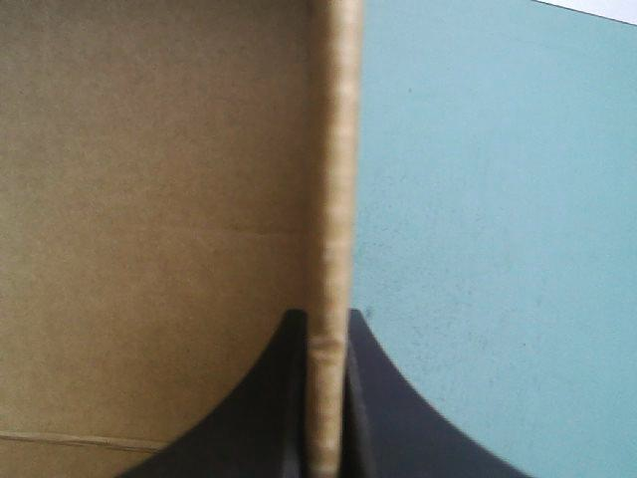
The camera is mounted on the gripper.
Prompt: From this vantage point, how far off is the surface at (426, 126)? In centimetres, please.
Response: 45.9 centimetres

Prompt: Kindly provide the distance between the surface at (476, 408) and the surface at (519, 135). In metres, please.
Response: 0.249 metres

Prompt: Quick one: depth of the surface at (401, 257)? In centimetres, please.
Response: 42.2 centimetres

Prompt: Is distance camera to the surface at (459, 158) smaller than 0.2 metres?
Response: No

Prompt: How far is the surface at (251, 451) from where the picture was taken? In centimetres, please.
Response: 6.4 centimetres

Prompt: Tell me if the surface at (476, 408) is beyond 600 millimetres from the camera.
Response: No

